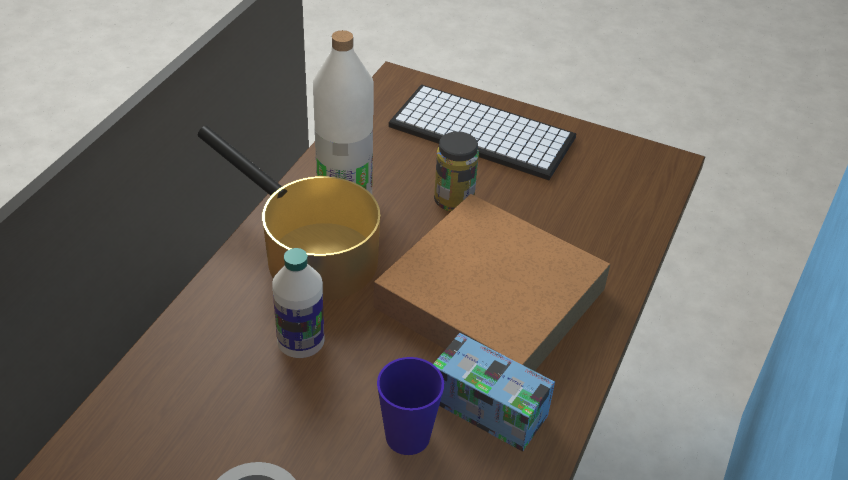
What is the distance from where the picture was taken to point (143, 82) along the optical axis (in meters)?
2.91

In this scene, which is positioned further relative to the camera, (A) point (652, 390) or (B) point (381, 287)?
(A) point (652, 390)

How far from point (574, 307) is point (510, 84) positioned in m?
1.64

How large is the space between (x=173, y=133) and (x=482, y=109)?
534mm

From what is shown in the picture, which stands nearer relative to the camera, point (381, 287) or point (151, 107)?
point (381, 287)

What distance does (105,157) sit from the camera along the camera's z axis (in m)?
1.53

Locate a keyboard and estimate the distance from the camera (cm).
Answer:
(490, 129), 177.7 cm

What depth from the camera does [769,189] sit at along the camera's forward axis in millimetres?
2686

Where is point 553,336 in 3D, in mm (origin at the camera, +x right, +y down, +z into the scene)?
(178, 133, 1414)

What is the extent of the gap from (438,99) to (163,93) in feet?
1.60

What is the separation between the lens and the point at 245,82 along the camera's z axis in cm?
185.2

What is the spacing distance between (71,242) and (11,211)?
5.99 inches

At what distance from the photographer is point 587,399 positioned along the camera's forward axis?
1383mm

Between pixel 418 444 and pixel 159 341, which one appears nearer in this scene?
pixel 418 444

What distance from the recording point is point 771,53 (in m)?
3.16

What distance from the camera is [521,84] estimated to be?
2.98 metres

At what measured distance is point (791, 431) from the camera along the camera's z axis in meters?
1.18

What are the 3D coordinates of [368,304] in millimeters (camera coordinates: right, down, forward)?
(-81, 94, 1491)

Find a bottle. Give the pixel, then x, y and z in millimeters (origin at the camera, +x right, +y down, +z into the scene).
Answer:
(344, 115), at (-114, -179, 1476)
